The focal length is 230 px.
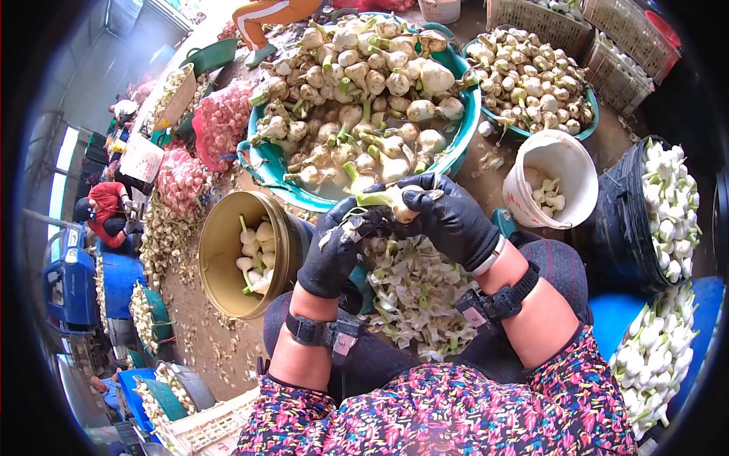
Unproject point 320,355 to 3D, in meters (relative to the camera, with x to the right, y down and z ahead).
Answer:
(-0.074, 0.169, 0.268)

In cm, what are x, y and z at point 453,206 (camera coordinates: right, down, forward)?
(8.1, -2.2, 23.7)

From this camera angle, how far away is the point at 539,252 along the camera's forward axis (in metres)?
0.281

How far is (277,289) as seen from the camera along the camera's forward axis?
1.424 feet

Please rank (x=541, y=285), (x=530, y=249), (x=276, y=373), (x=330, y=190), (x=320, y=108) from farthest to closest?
1. (x=320, y=108)
2. (x=330, y=190)
3. (x=530, y=249)
4. (x=276, y=373)
5. (x=541, y=285)

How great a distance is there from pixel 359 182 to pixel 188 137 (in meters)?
1.583

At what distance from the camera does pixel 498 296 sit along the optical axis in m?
0.229

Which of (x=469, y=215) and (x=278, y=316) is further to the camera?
(x=278, y=316)

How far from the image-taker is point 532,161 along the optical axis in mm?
649

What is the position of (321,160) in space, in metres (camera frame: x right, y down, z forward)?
(-0.120, -0.143, 0.483)

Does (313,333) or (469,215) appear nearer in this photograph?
(469,215)

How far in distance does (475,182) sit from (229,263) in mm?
822

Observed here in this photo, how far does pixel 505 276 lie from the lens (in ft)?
0.729

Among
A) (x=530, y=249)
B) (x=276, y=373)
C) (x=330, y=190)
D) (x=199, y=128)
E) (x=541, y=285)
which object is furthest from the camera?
(x=199, y=128)

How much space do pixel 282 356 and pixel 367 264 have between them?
19.93 inches

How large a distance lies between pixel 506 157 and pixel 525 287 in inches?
25.75

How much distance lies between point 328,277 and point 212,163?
42.78 inches

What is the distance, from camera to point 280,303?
13.97 inches

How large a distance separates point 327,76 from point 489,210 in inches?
23.98

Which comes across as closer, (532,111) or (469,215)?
(469,215)

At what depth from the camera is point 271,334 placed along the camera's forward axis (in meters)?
0.319

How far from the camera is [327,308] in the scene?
284 mm

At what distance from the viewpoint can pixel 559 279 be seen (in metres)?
0.231
